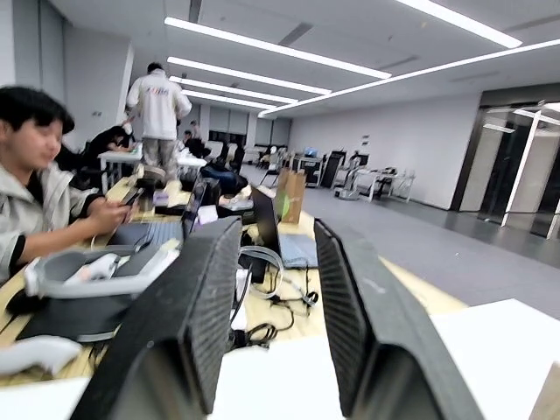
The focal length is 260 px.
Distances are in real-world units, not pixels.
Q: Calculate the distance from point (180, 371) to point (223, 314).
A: 19 mm
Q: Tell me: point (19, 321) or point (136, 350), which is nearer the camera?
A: point (136, 350)
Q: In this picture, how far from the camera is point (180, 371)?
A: 55 mm
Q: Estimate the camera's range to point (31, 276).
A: 517 mm
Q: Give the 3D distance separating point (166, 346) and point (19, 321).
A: 694 mm
